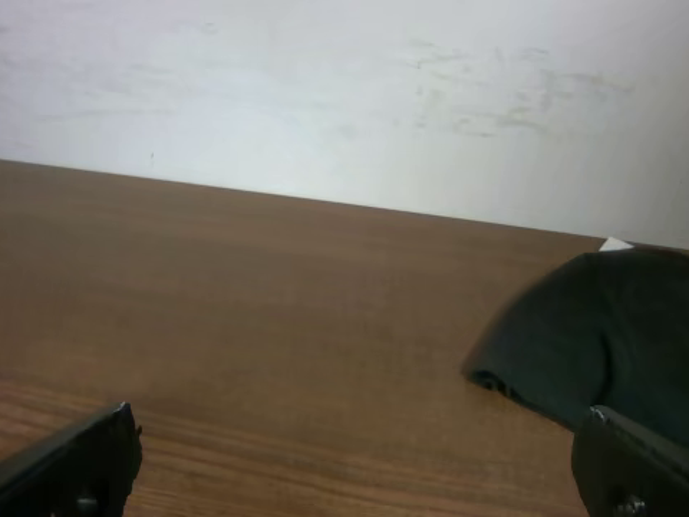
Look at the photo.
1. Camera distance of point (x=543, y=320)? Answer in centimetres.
42.9 centimetres
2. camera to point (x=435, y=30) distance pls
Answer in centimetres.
51.9 centimetres
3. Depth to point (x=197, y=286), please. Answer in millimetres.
440 millimetres
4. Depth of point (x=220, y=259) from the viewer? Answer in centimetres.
48.6 centimetres
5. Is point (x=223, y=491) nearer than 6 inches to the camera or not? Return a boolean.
false
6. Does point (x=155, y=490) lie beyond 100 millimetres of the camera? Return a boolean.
true
